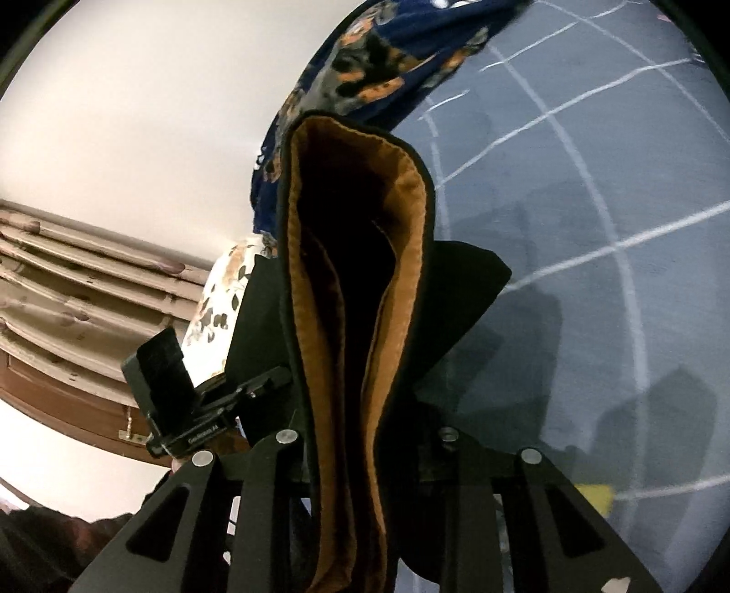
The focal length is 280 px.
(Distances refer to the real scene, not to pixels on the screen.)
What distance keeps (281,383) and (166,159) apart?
2.645 ft

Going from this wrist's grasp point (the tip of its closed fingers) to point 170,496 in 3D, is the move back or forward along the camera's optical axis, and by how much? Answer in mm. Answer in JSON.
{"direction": "back", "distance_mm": 79}

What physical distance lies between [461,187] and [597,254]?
0.136m

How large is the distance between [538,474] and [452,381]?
11.7 cm

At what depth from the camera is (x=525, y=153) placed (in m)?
0.161

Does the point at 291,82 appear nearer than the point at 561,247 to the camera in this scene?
No

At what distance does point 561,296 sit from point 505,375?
56 mm

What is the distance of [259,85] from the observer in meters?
0.420

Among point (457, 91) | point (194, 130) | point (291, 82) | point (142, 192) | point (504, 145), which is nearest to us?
point (504, 145)

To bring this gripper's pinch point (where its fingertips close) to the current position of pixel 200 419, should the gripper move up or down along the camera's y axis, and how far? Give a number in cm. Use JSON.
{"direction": "down", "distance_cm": 5.7}

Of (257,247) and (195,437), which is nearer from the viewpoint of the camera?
(195,437)

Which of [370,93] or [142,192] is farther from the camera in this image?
[142,192]

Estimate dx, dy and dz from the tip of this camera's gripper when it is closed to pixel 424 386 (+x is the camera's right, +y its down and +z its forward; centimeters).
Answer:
(4.3, 1.9, 6.7)

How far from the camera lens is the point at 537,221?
14.9 centimetres

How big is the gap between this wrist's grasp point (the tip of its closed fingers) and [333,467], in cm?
5.9

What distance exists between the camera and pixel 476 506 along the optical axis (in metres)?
0.052

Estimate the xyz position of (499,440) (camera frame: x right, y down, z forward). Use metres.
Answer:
(0.077, 0.074, 0.134)

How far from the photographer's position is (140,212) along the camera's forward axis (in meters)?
0.810

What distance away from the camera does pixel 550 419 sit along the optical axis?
11.3cm

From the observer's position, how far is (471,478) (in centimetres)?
6.1

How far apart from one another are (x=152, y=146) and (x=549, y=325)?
0.944m

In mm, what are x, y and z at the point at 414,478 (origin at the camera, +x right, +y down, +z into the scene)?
(14, 48, 68)

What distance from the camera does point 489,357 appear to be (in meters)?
0.158

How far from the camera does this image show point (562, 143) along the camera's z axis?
133 millimetres

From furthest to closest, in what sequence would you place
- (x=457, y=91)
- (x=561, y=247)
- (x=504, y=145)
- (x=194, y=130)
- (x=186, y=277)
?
(x=186, y=277)
(x=194, y=130)
(x=457, y=91)
(x=504, y=145)
(x=561, y=247)

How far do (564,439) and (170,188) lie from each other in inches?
42.03

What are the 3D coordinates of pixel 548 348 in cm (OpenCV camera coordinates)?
(9.9, 2.1, 12.6)
